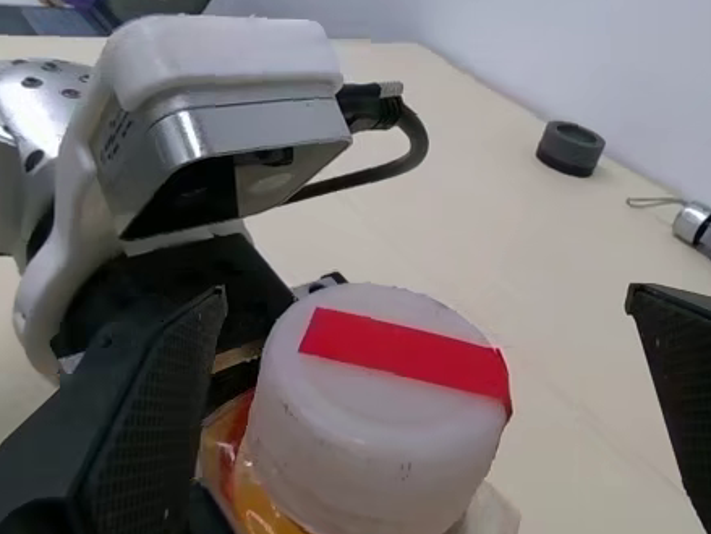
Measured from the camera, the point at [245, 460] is 11.8 cm away.
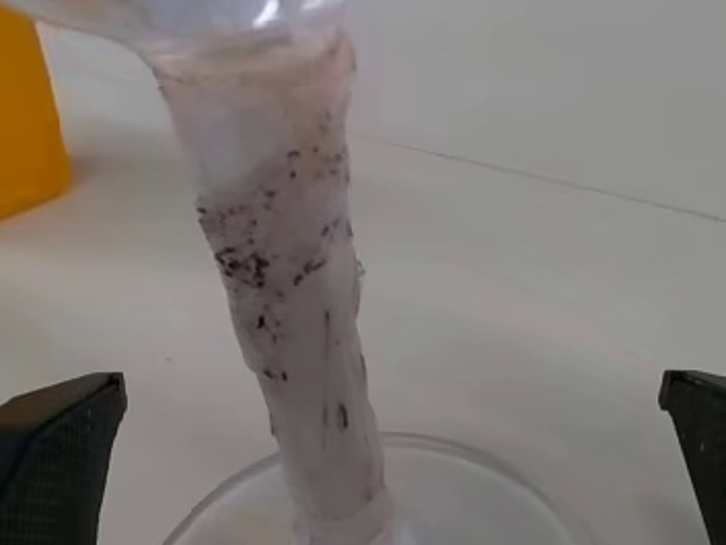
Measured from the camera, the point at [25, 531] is 6.7 cm away.
